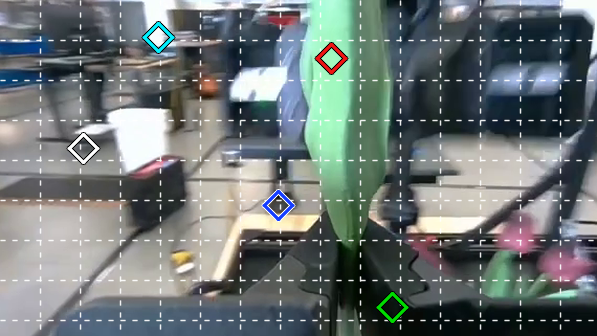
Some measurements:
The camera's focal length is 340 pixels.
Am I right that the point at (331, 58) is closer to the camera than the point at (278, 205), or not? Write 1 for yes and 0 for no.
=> 1
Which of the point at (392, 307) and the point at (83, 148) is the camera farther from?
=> The point at (83, 148) is the farther one.
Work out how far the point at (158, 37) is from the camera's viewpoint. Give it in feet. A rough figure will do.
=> Its depth is about 17 feet.
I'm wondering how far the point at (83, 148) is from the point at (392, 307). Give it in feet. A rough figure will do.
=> Close to 15 feet.
